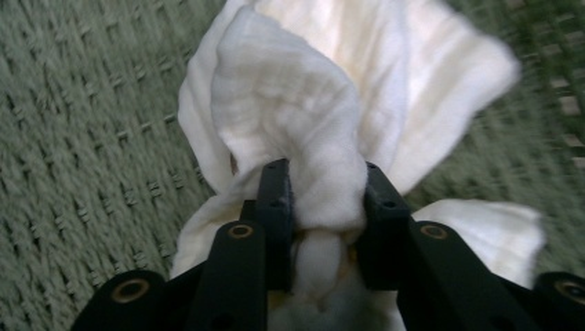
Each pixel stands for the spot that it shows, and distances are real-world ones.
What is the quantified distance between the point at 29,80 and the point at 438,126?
162 millimetres

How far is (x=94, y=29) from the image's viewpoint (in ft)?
0.410

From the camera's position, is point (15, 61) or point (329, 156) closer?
point (329, 156)

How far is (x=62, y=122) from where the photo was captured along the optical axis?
4.76 inches

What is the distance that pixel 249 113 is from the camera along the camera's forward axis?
97 millimetres

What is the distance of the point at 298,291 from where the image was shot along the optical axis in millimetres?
82

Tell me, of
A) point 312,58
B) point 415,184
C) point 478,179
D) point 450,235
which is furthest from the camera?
point 478,179

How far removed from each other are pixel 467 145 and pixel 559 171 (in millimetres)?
47

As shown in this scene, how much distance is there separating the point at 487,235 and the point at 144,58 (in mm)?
147

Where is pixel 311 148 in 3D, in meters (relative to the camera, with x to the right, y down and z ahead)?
(0.006, -0.005, 0.089)

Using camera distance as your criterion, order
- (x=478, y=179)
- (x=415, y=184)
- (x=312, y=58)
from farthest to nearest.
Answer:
(x=478, y=179) → (x=415, y=184) → (x=312, y=58)

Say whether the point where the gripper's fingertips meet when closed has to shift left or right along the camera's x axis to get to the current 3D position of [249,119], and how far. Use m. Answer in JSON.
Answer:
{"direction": "left", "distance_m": 0.024}

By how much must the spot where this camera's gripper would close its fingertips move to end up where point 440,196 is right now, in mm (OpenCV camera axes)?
(55, 7, 19)

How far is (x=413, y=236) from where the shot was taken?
0.223 feet

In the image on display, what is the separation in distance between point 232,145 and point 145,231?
5.6 cm

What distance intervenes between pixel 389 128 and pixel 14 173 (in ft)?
0.474

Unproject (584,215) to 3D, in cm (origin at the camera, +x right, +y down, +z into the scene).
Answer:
(13.6, 2.4, 13.8)

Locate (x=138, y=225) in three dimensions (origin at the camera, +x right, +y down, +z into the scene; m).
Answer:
(-0.061, 0.024, 0.120)

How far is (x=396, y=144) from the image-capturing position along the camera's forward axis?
0.329 feet

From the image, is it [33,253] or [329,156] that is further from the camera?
[33,253]

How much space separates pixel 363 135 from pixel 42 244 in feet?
0.425

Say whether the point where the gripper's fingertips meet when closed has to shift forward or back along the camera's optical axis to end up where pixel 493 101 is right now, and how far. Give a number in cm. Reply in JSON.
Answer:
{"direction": "forward", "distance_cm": 2.6}

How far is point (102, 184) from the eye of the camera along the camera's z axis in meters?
0.120

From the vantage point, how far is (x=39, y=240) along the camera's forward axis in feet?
0.382

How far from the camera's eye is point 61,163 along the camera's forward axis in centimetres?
11.9

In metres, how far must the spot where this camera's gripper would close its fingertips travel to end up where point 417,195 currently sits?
0.041

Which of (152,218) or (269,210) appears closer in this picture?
(269,210)
